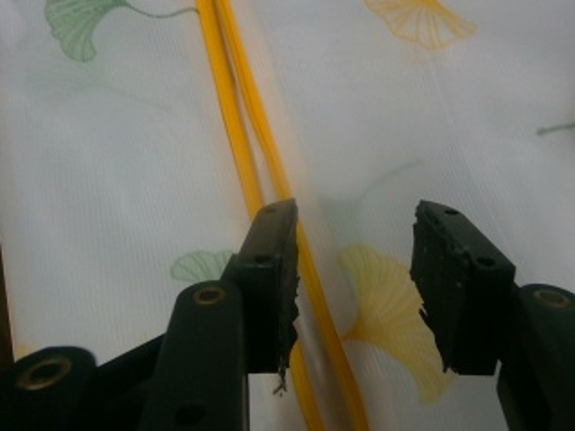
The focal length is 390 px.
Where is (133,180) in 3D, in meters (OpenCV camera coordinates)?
(-0.057, -0.013, 0.152)

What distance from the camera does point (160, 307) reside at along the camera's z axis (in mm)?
140

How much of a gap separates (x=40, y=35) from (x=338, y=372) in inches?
6.95

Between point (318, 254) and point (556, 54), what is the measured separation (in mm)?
135

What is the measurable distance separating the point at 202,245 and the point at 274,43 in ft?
0.292

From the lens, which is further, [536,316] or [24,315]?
[24,315]

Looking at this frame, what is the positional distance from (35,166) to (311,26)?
4.86 inches

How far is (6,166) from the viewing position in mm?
154

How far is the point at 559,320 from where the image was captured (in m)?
0.059

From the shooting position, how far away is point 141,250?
0.478 ft

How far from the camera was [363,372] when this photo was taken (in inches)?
5.25

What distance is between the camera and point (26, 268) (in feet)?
0.479

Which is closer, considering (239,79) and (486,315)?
(486,315)

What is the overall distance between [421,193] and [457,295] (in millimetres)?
80

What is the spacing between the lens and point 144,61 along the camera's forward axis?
6.39 inches

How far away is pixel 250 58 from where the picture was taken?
163 millimetres

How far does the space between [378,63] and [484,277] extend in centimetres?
11.9

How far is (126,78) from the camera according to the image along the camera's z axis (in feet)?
0.528

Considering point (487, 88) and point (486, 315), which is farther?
point (487, 88)

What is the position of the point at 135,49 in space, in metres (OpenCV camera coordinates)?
(-0.061, -0.068, 0.164)

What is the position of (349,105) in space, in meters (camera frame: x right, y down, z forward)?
(0.025, -0.045, 0.157)
